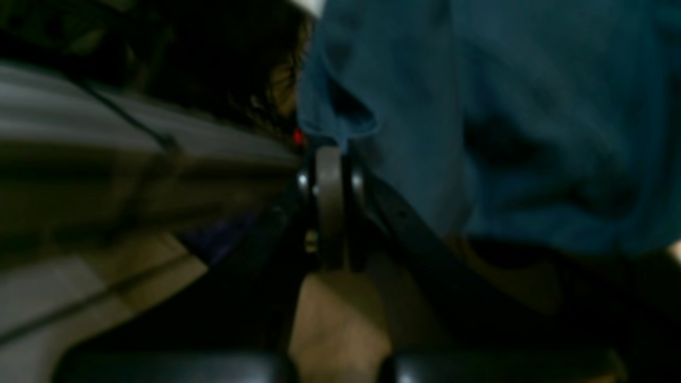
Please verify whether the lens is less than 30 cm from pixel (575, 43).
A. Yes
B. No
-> A
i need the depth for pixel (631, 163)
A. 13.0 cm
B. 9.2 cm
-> A
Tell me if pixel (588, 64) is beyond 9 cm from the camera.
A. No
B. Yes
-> B
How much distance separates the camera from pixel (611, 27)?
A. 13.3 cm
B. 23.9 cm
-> A
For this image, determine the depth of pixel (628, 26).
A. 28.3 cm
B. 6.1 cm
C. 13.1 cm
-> C
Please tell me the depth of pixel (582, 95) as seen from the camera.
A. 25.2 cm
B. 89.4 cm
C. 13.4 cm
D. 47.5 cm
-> C
